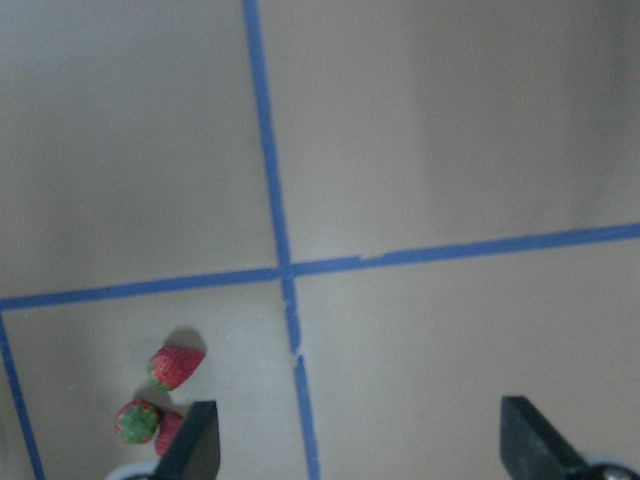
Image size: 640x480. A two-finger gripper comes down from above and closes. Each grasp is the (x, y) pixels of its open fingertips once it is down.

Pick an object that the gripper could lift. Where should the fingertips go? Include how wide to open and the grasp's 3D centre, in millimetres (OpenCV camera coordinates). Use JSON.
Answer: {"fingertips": [[141, 449], [155, 377]], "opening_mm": 66, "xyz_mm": [-133, 134, 358]}

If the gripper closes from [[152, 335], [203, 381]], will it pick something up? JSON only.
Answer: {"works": true}

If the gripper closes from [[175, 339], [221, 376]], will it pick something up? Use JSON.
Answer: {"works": false, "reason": "finger_hits_object"}

